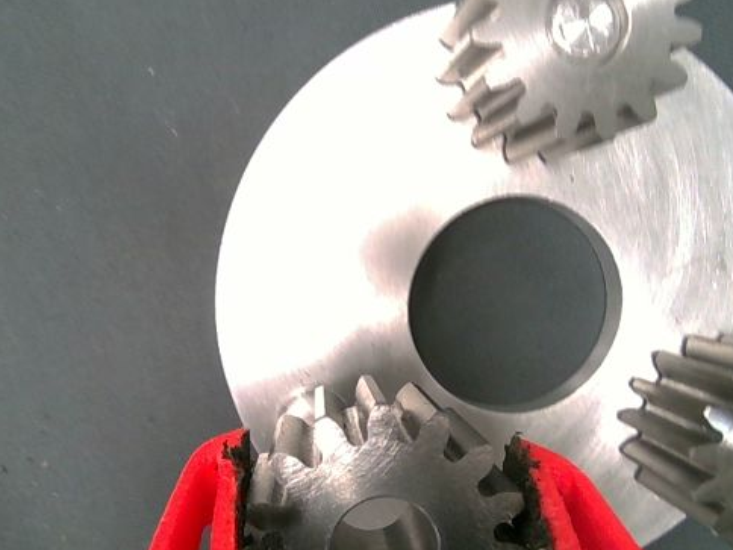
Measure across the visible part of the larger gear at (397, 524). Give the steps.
True span ~ 3.4 cm
Opposite edges: (255, 524), (503, 524)
Apparent span = 503 - 255 = 248 px
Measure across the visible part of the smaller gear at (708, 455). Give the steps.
True span ~ 4.1 cm
Opposite edges: (708, 340), (708, 525)
Apparent span = 525 - 340 = 185 px
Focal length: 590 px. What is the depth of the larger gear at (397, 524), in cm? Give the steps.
Depth = focal length * true span / apparent span = 590 * 3.4 / 248 = 8.1 cm
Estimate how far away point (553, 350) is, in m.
0.144
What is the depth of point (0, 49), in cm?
13.0
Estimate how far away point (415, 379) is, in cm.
13.7
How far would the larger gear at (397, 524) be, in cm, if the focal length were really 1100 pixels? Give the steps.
Depth = focal length * true span / apparent span = 1100 * 3.4 / 248 = 15.1 cm
